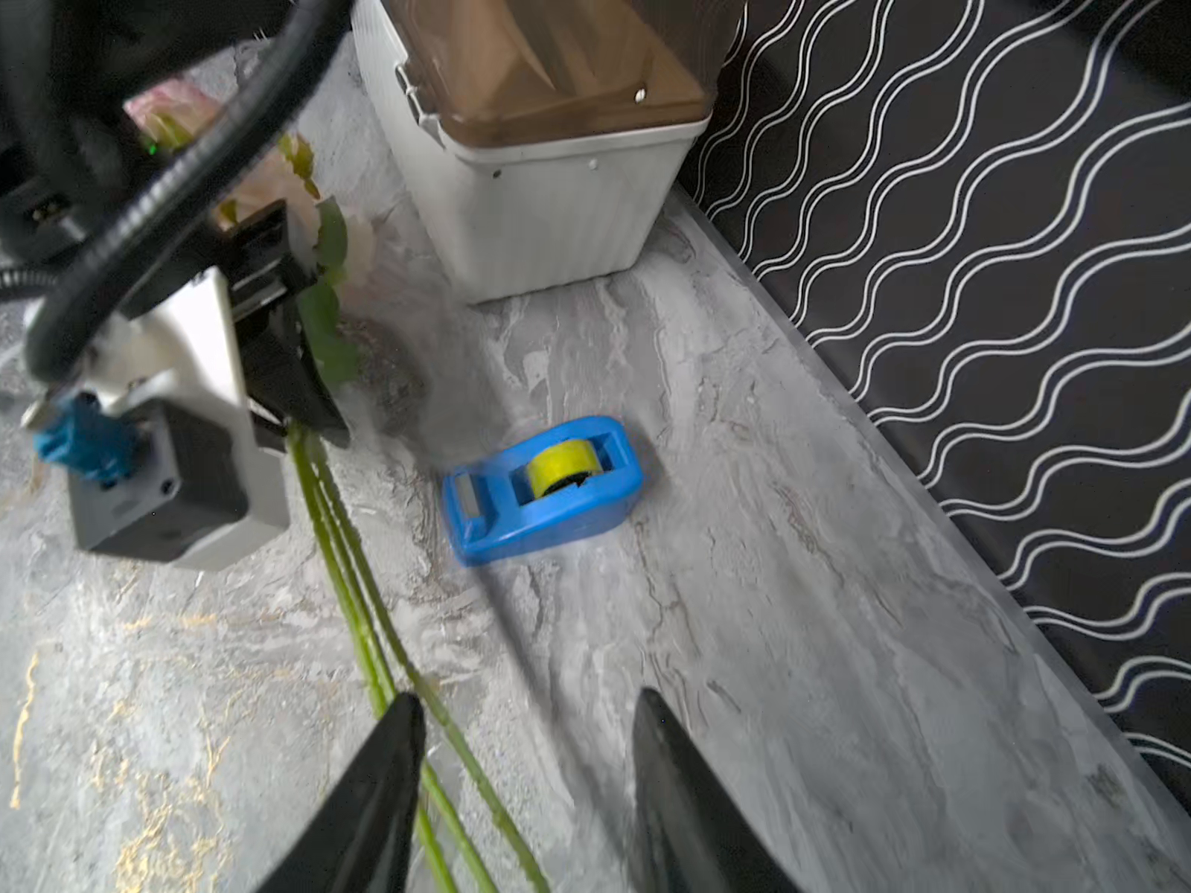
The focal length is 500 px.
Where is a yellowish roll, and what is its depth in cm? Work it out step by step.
Position in the image: (567, 463)
Edges: (527, 478), (596, 453)
Apparent span = sqrt((596 - 527)^2 + (478 - 453)^2) = 73 px
Physical span ≈ 4.1 cm
Depth = focal length * physical span / apparent span = 500 * 4.1 / 73 = 28.1 cm
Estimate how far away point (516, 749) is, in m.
0.263
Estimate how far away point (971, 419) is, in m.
0.364
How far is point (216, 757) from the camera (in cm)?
24.3
